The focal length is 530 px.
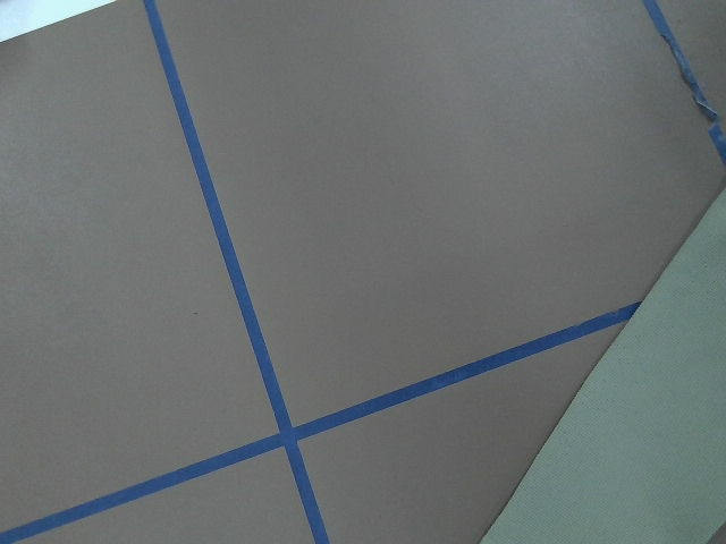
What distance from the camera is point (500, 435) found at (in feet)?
1.290

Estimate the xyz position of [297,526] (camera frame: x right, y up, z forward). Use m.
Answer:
(-0.048, -0.185, 0.388)

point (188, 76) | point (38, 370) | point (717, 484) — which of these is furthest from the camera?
point (188, 76)

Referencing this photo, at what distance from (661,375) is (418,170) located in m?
0.243

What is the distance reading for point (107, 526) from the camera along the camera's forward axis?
39.3 cm

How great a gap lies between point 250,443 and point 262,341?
0.077 metres

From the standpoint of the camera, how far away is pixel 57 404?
407 millimetres

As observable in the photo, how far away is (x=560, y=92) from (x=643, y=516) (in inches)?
13.06

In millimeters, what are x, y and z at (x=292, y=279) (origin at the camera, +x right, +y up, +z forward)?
(-56, -3, 416)

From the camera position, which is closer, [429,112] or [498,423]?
[498,423]

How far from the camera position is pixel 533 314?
40.6cm

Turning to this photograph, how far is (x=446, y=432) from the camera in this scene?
395 mm

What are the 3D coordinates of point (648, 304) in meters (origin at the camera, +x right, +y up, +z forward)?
(0.218, -0.022, 0.403)

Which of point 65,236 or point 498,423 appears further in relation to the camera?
point 65,236

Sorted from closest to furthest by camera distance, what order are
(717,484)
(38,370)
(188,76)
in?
(717,484) < (38,370) < (188,76)

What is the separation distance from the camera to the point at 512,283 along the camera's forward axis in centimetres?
41.0

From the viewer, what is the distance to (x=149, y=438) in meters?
0.401

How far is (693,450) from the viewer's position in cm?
38.6

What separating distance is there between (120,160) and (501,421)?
1.210ft

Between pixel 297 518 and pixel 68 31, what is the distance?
0.448m

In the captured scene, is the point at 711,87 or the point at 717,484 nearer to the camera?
the point at 717,484

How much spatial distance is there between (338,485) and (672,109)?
1.307ft

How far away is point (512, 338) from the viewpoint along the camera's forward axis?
404 millimetres
